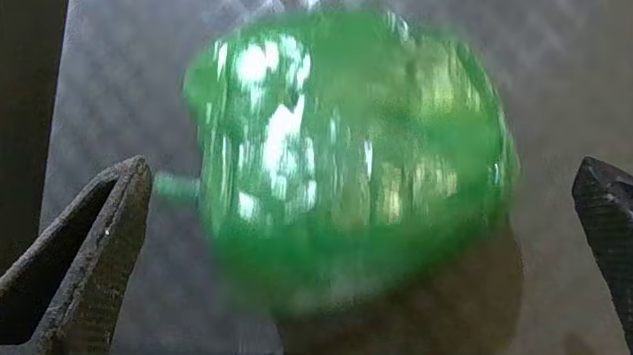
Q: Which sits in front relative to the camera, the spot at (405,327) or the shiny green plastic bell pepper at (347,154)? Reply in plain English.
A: The nearer to the camera, of the spot at (405,327) and the shiny green plastic bell pepper at (347,154), is the shiny green plastic bell pepper at (347,154).
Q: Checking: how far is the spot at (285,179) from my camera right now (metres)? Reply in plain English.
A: The spot at (285,179) lies at roughly 0.12 m from the camera.
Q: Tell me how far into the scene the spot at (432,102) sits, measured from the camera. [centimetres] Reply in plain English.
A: The range from the camera to the spot at (432,102) is 13 cm.
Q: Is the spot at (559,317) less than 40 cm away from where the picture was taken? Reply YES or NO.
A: YES
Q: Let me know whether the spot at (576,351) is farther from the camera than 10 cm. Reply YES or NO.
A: YES
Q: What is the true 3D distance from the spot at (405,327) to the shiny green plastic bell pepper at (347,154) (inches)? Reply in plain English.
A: The straight-line distance between the spot at (405,327) and the shiny green plastic bell pepper at (347,154) is 3 in.
